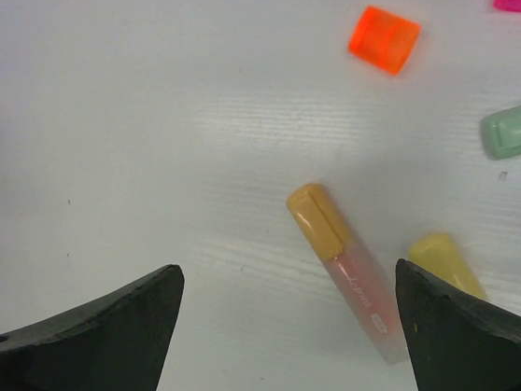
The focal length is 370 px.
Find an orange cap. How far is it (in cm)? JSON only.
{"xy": [385, 37], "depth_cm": 19.0}
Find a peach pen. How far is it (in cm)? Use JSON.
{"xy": [351, 267], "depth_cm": 21.3}
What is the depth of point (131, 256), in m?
0.279
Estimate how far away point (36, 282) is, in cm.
31.6
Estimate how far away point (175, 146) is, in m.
0.253
